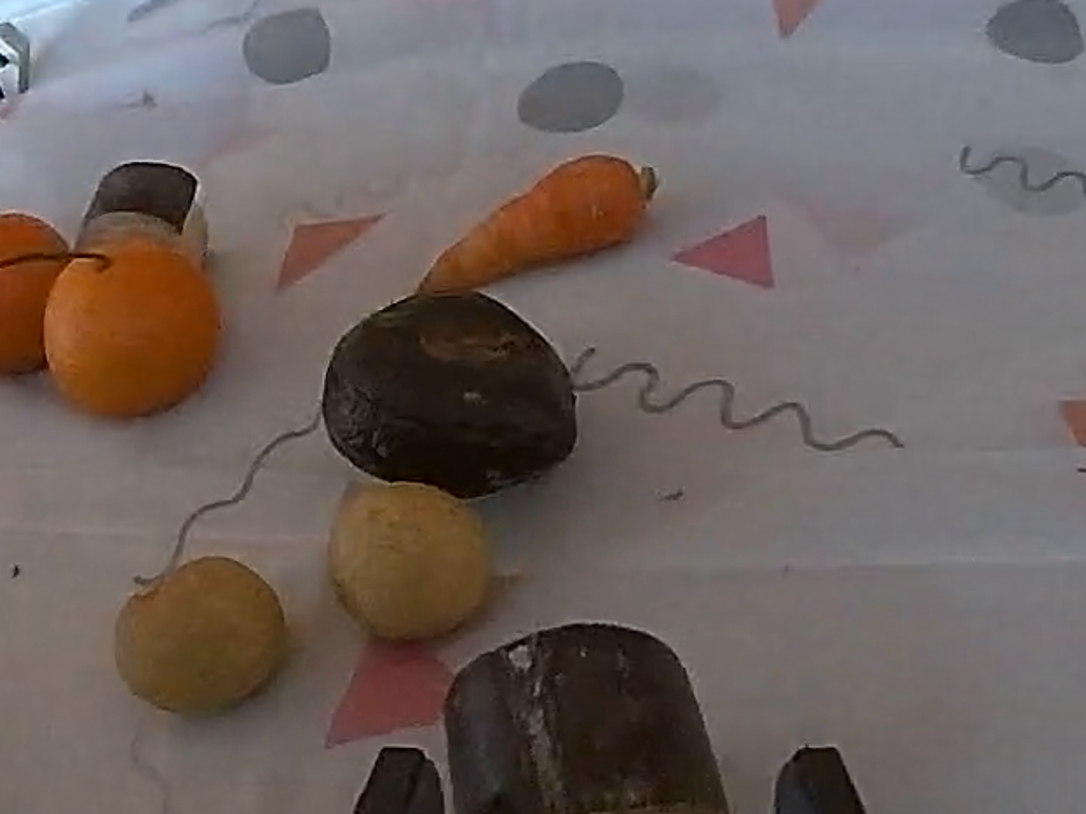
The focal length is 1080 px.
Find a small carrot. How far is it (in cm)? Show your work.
Position in the image: (553, 217)
Edge pixels: (437, 256), (656, 180)
Apparent size = sqrt((656 - 437)^2 + (256 - 180)^2) = 232 px
Actual size ≈ 5.3 cm
Distance = focal length * actual size / apparent size = 1080 * 5.3 / 232 = 24.7 cm
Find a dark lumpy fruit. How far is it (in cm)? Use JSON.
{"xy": [452, 391], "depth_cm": 18.2}
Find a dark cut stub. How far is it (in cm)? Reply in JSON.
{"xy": [588, 792], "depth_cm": 12.1}
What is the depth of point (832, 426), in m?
0.20
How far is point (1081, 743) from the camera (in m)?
0.15
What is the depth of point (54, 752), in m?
0.17
